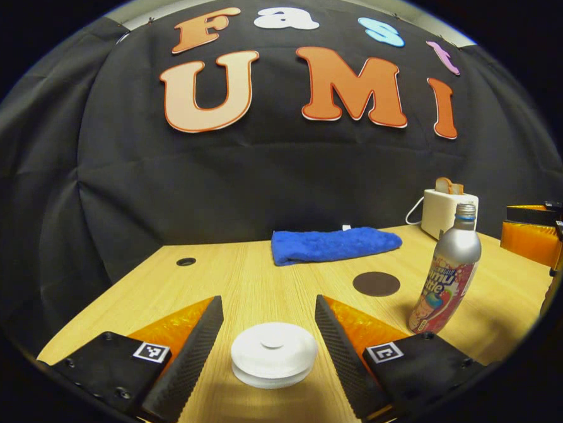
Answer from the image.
Estimate the distance between the camera and point column 285, row 147. Measure in mm. Answer: 549 mm
Who's closer to the camera, point column 348, row 346 or point column 263, row 292? Answer: point column 348, row 346
is point column 377, row 246 more distant from the lens than point column 234, row 337 Answer: yes
